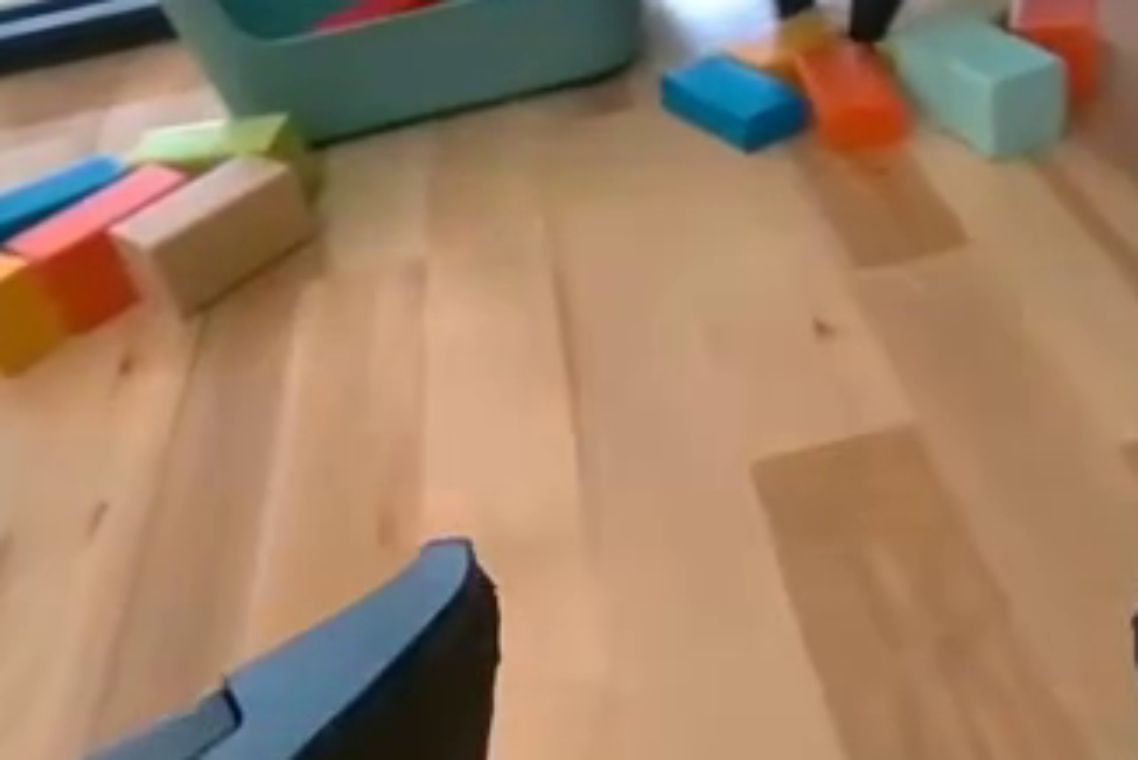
- In image coordinates where x increases rightward, what sign, positive or negative, does the horizontal displacement from the blue block at (x=737, y=99) to the light blue cube at (x=985, y=78) have?
- Positive.
- Using column numbers that increase to the right, is the column of the light blue cube at (x=985, y=78) the smaller number compared with the blue block at (x=737, y=99)?
- No.
- For someone looking through this camera's viewfinder, is the small orange cube at (x=859, y=113) on their left or right?
- Right.
